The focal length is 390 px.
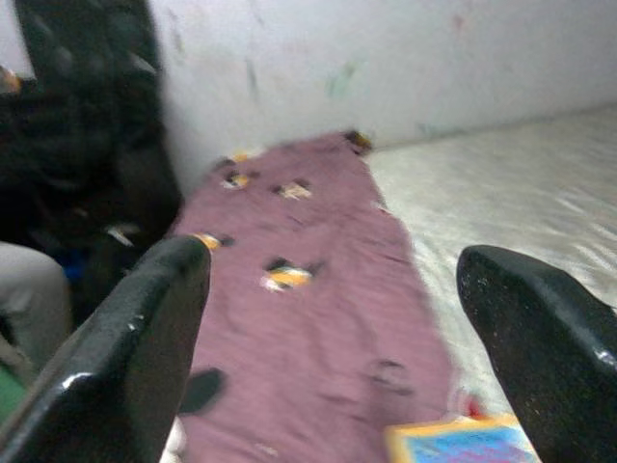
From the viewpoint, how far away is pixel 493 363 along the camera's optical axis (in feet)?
0.283

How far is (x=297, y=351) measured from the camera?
1.970ft

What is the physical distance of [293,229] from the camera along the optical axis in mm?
974

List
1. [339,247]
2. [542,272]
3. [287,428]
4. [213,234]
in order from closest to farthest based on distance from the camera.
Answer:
1. [542,272]
2. [287,428]
3. [339,247]
4. [213,234]

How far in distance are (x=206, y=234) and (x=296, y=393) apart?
65.2 cm

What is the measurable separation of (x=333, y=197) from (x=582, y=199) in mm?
592

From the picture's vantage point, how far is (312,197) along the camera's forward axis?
1123 mm

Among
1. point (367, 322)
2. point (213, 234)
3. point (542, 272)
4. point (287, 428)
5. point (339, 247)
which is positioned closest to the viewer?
point (542, 272)

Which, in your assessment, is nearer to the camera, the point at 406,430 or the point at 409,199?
the point at 406,430

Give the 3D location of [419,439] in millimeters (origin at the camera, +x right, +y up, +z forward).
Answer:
(123, -234, 437)

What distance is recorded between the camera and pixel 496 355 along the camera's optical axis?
8.4cm

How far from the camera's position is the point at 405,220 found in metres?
0.948

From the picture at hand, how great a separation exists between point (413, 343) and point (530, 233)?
412 millimetres

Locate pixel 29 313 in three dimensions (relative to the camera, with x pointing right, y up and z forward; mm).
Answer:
(-618, -181, 859)

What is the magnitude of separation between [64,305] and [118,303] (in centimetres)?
103.9

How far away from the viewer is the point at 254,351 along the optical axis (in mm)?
625

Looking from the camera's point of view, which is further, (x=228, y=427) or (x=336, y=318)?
(x=336, y=318)

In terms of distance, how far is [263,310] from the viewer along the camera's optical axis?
722mm

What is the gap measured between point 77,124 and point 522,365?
4.019ft

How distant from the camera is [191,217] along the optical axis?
3.794 ft

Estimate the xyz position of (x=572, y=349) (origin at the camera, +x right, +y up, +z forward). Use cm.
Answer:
(4.1, -1.9, 6.1)

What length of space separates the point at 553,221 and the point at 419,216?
0.917 feet

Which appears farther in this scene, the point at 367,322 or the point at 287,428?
the point at 367,322
